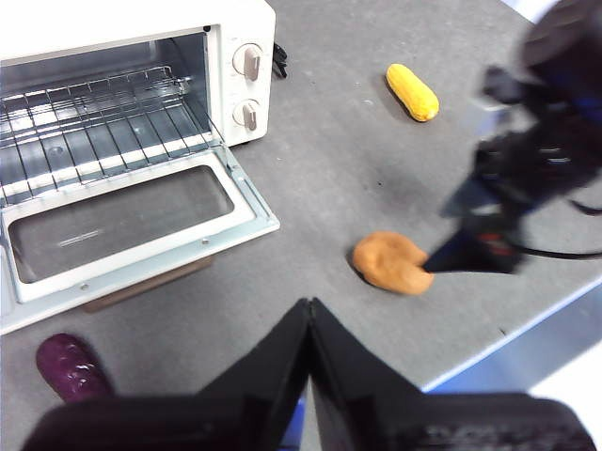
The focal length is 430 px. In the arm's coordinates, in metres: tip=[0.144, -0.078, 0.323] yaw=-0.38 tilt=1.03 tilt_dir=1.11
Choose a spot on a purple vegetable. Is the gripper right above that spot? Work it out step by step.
Purple vegetable: pixel (71, 367)
Spot straight below the gripper: below the picture
Gap right in the picture ≈ -0.177 m
Gap up in the picture ≈ 0.083 m
Picture right, in the arm's axes = (cos(yaw), sin(yaw)) = (cos(-0.38), sin(-0.38)) = (0.929, -0.371)
Picture up, in the arm's axes = (-sin(yaw), cos(yaw)) = (0.371, 0.929)
Move = gap right × picture right + gap up × picture up = -0.177 × (0.929, -0.371) + 0.083 × (0.371, 0.929) = (-0.134, 0.143) m
Goal = tip + move = (0.144, -0.078) + (-0.134, 0.143) = (0.010, 0.065) m
Length of the move = √((-0.134)² + 0.143²) = 0.196 m
Lined up (within 0.02 m)? 0.196 ≥ 0.02, so no
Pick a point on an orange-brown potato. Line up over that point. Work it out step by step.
Orange-brown potato: pixel (390, 264)
Spot straight below the gripper: below the picture
Gap right in the picture ≈ 0.123 m
Gap up in the picture ≈ 0.203 m
Picture right, in the arm's axes = (cos(yaw), sin(yaw)) = (cos(-0.38), sin(-0.38)) = (0.929, -0.371)
Picture up, in the arm's axes = (-sin(yaw), cos(yaw)) = (0.371, 0.929)
Move = gap right × picture right + gap up × picture up = 0.123 × (0.929, -0.371) + 0.203 × (0.371, 0.929) = (0.190, 0.143) m
Goal = tip + move = (0.144, -0.078) + (0.190, 0.143) = (0.334, 0.065) m
Length of the move = √(0.190² + 0.143²) = 0.238 m
Lined up already (within 0.02 m)? 0.238 ≥ 0.02, so no
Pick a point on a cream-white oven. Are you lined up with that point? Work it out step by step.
Cream-white oven: pixel (236, 23)
Spot straight below the gripper: below the picture
Gap right in the picture ≈ -0.058 m
Gap up in the picture ≈ 0.381 m
Picture right, in the arm's axes = (cos(yaw), sin(yaw)) = (cos(-0.38), sin(-0.38)) = (0.929, -0.371)
Picture up, in the arm's axes = (-sin(yaw), cos(yaw)) = (0.371, 0.929)
Move = gap right × picture right + gap up × picture up = -0.058 × (0.929, -0.371) + 0.381 × (0.371, 0.929) = (0.087, 0.375) m
Goal = tip + move = (0.144, -0.078) + (0.087, 0.375) = (0.231, 0.297) m
Length of the move = √(0.087² + 0.375²) = 0.385 m
Lined up (within 0.02 m)? 0.385 ≥ 0.02, so no
